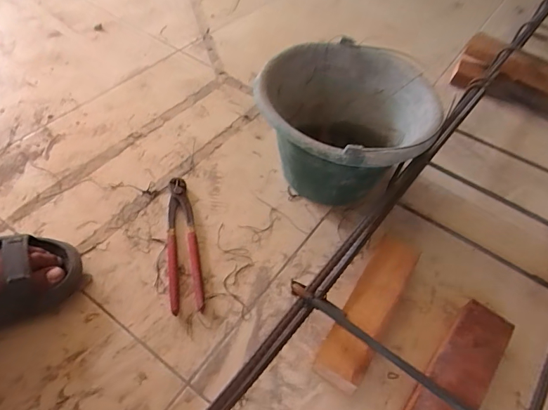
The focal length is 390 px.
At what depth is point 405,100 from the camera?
65.7 cm

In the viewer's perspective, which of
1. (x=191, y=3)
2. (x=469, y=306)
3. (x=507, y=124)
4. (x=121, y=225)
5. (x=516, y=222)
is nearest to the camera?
(x=469, y=306)

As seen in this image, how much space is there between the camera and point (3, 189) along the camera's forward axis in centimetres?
62.6

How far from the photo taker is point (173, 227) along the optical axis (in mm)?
597

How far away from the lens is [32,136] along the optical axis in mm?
705

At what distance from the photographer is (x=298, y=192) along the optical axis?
26.29 inches

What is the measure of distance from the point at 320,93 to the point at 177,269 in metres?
0.38

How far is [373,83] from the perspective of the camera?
2.195ft

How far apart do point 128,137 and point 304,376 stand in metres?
0.51

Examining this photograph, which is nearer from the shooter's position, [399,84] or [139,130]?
[399,84]

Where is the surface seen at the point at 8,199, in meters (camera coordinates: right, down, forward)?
(-0.416, -0.009, 0.617)

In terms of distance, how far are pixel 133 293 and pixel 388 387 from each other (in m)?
0.35

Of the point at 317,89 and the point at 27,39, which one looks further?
the point at 27,39

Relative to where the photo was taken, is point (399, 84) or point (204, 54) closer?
point (399, 84)

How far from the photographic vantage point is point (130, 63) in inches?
34.71

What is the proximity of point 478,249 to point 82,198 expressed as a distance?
0.64 meters

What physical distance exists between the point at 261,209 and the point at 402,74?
319mm

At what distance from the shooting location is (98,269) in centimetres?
55.4

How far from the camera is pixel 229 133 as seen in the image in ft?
2.49

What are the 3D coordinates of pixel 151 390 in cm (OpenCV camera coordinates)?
(-14.4, 21.9, 46.4)

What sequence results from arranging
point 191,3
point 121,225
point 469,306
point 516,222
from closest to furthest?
point 469,306 < point 121,225 < point 516,222 < point 191,3

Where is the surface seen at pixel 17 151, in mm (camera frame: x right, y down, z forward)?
(-441, -91, 680)

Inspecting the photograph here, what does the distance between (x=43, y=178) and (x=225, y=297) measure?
0.37 metres
